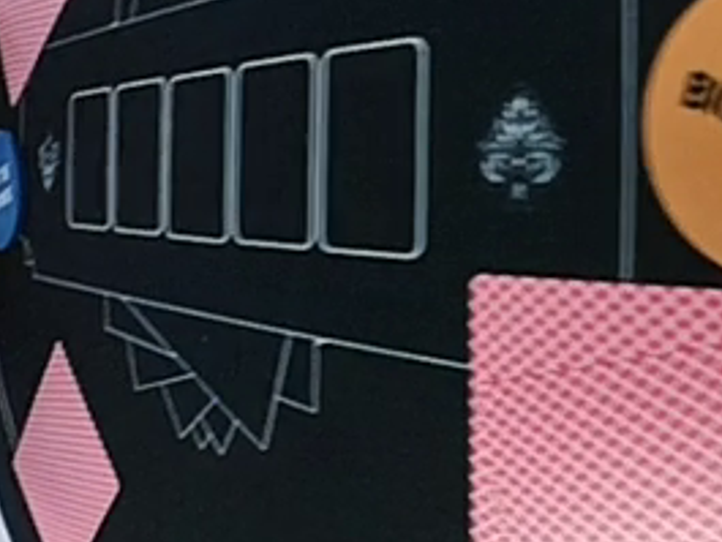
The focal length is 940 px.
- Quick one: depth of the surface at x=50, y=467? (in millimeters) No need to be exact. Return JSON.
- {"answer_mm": 353}
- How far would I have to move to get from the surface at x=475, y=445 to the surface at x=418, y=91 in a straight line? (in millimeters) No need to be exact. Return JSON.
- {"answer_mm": 73}
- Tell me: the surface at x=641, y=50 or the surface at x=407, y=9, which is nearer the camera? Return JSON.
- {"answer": "surface at x=641, y=50"}
